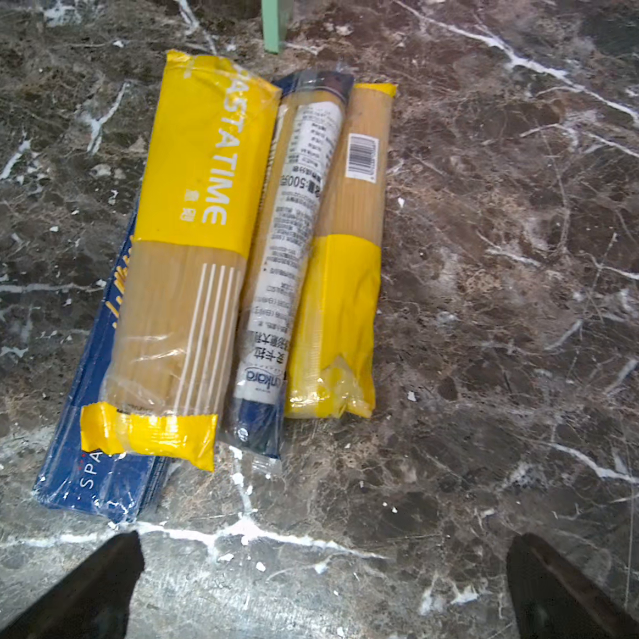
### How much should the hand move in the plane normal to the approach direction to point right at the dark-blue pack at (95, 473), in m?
Move the gripper 0.141m left and 0.089m down.

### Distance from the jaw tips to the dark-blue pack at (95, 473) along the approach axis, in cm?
Approximately 11.4cm.

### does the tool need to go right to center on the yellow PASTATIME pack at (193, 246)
No

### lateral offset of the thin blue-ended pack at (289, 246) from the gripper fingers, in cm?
It's 1.9cm left.

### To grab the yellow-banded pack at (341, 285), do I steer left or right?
Hmm, right.

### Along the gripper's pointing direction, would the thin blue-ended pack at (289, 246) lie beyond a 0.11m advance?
Yes

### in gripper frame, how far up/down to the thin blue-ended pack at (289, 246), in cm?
The gripper should go 2.7cm up.

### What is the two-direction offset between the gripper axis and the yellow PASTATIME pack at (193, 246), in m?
Go 0.079m left and 0.031m up.

